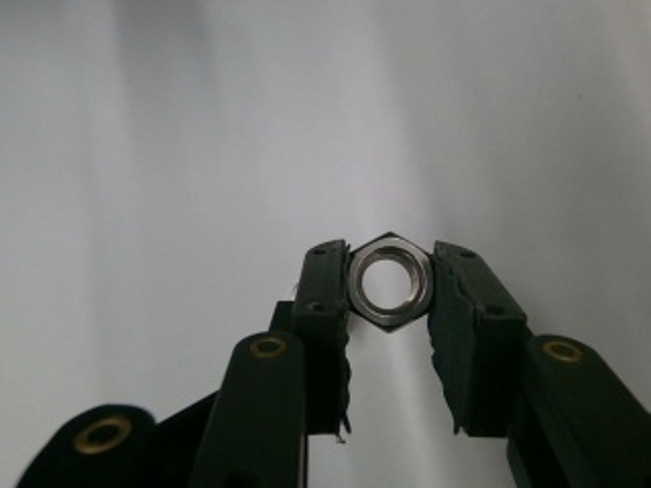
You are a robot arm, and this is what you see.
Is it the spot at 310,338 or the spot at 438,80 that's closer to the camera?
The spot at 310,338

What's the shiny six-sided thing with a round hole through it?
A metal hex nut

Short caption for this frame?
Gripper holding a hex nut

The spot at 507,283 and the spot at 64,175: which one is nearer to the camera?
The spot at 507,283

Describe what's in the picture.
Two black gripper fingers are pinching a silver hex nut in front of a plain pale grey background.

what depth is the nut seen at 387,281 at
Roughly is fine.
Approx. 16 cm

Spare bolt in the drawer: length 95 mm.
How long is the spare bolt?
95 mm

What is the Euclidean distance between the spot at 507,283 and the nut seen at 387,281? Roughly is fine.
Approx. 4 cm

